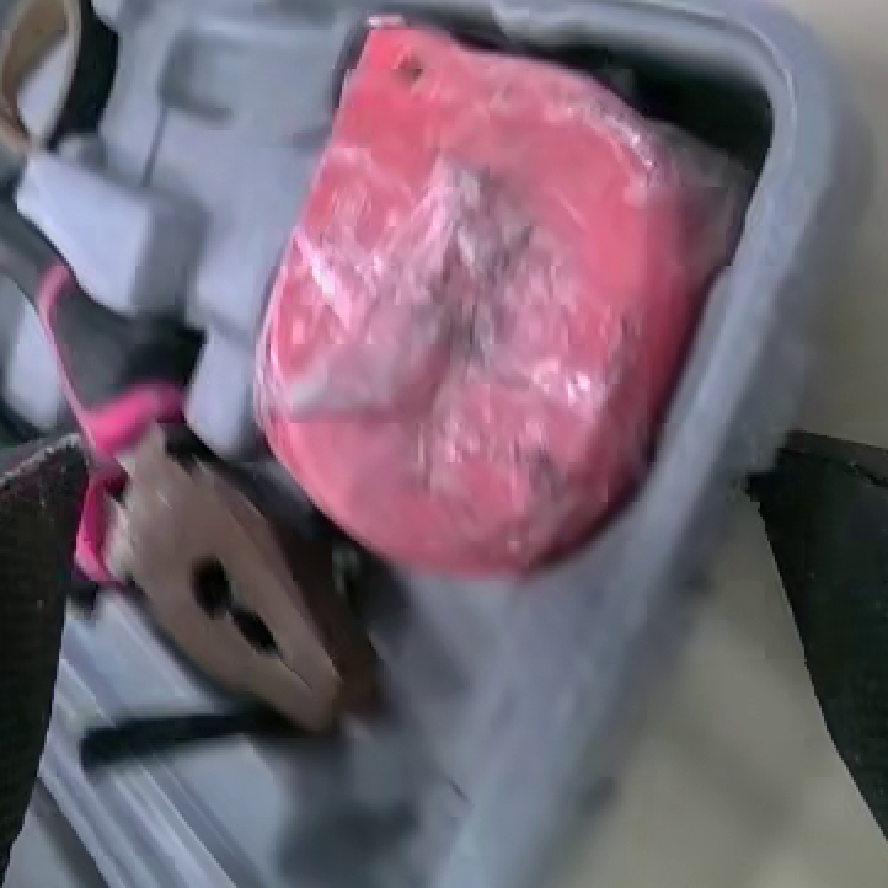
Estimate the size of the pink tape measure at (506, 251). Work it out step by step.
True span ≈ 5.2 cm
Opposite edges: (393, 562), (573, 72)
Span in the image = √((573 − 393)² + (562 − 72)²) = 522 px
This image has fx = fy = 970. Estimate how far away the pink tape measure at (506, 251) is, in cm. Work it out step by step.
Distance from the camera = focal length × true span / span in the image = 970 × 5.2 / 522 = 9.7 cm
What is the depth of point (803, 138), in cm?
8.0
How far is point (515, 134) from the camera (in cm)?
9.6
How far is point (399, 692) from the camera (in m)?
0.118
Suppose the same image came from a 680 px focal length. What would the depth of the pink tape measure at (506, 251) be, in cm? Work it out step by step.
Distance from the camera = focal length × true span / span in the image = 680 × 5.2 / 522 = 6.8 cm
